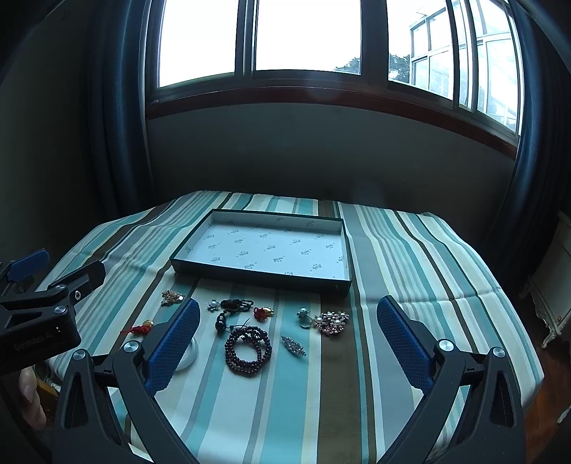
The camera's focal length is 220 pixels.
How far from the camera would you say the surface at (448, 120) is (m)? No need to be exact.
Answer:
0.66 meters
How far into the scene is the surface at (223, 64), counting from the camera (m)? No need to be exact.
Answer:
0.76 meters
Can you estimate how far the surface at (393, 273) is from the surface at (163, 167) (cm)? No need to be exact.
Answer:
111 centimeters
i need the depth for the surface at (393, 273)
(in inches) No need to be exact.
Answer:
16 inches
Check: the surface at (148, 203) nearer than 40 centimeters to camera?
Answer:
nope
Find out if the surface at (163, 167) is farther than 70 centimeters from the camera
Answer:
yep
